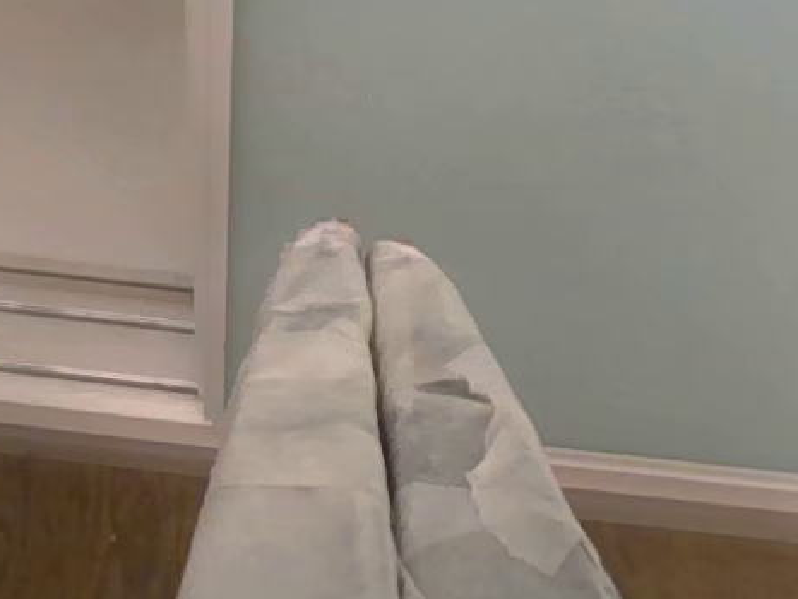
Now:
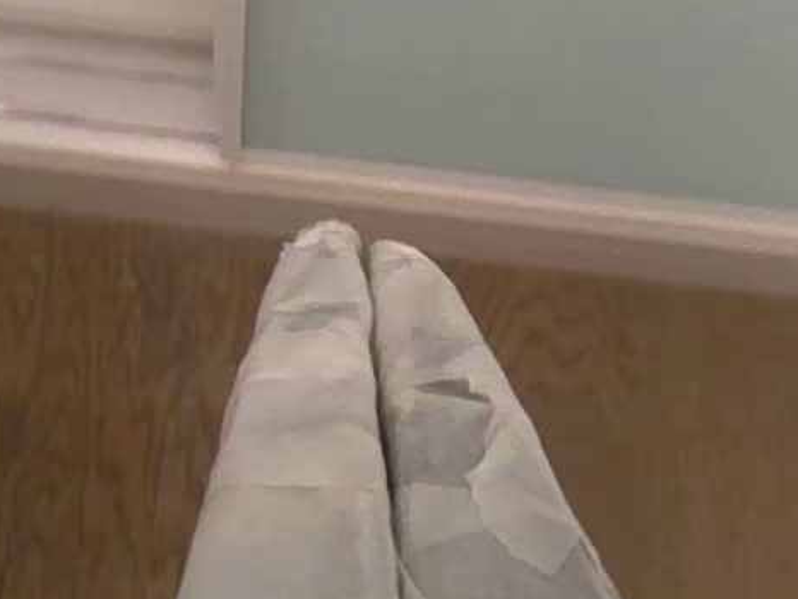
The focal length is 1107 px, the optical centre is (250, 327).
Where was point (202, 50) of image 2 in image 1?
[182, 292]
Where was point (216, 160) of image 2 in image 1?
[198, 416]
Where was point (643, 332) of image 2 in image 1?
[648, 585]
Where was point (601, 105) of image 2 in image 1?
[601, 385]
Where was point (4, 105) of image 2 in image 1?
out of view
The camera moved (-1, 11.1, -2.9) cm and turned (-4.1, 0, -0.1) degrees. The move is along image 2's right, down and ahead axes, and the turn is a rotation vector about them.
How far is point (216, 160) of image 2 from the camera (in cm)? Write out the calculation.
Same point in image 1: (198, 416)
Lens distortion: small
With the camera's turn undone = (198, 416) rotated by (4.1, 0, 0.1) degrees = (198, 337)
Parallax in y = 337 − 160 = 177 px
Pixels from centre = 337 − 327 = 10 px
Depth = (focal length × move down − pixels from centre × move ahead) ÷ parallax = (1107 × 11.1 − 10 × (-2.9)) ÷ 177 = (12287.7 − (-29)) ÷ 177 = 12316.7 ÷ 177 = 69.6 cm
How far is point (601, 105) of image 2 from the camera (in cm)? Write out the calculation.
Same point in image 1: (601, 385)
Lens distortion: small
With the camera's turn undone = (601, 385) rotated by (4.1, 0, 0.1) degrees = (601, 306)
Parallax in y = 306 − 105 = 201 px
Pixels from centre = 306 − 327 = -21 px
Depth = (focal length × move down − pixels from centre × move ahead) ÷ parallax = (1107 × 11.1 − (-21) × (-2.9)) ÷ 201 = (12287.7 − 60.9) ÷ 201 = 12226.8 ÷ 201 = 60.8 cm
